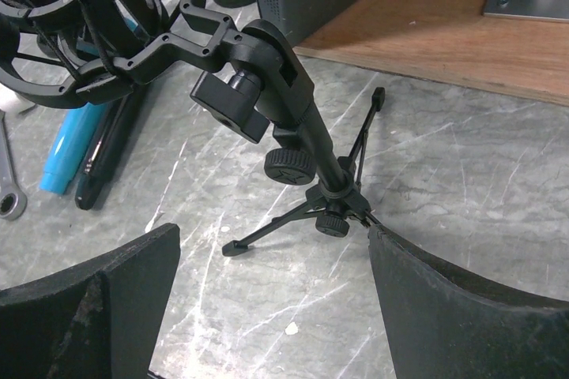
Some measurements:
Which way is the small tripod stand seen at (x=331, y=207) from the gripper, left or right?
right

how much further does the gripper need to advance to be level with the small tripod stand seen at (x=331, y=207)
5.2 cm

